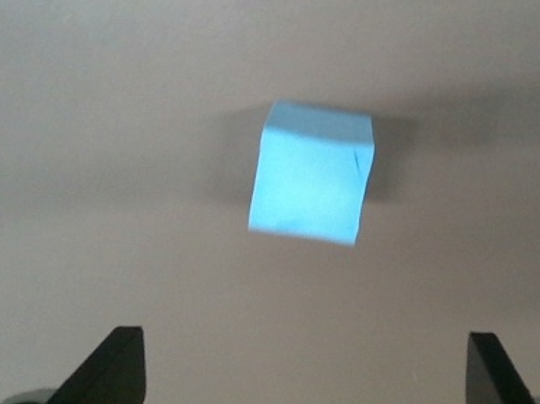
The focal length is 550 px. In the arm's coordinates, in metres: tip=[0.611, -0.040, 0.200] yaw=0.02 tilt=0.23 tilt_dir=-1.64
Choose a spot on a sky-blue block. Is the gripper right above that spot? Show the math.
Sky-blue block: pixel (315, 157)
Where the gripper would land: (326, 187)
Error right in the image ≈ -0.006 m
Error up in the image ≈ 0.017 m
Image right, in the arm's axes = (cos(yaw), sin(yaw)) = (cos(0.02), sin(0.02)) = (1.000, 0.020)
Image up, in the arm's axes = (-sin(yaw), cos(yaw)) = (-0.020, 1.000)
Move = error right × image right + error up × image up = -0.006 × (1.000, 0.020) + 0.017 × (-0.020, 1.000) = (-0.006, 0.017) m
Target = tip + move = (0.611, -0.040) + (-0.006, 0.017) = (0.605, -0.023) m
Distance to move = √((-0.006)² + 0.017²) = 0.018 m
Lined up (within 0.02 m)? 0.018 < 0.02, so yes
